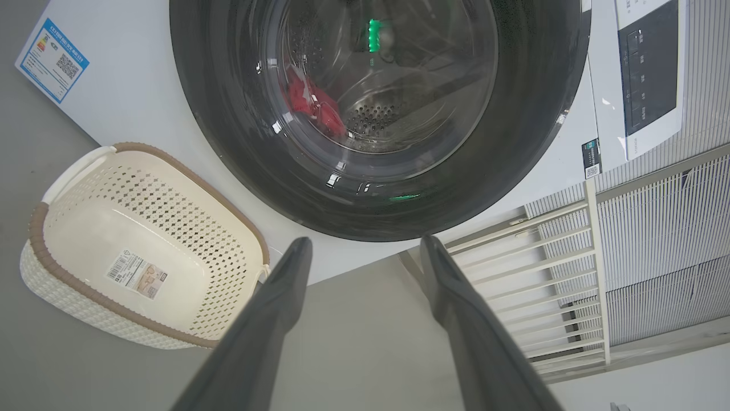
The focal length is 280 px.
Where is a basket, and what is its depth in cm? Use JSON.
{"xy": [145, 256], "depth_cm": 47.9}
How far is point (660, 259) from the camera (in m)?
1.80
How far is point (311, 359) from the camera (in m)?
0.73
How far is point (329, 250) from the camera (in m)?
0.57
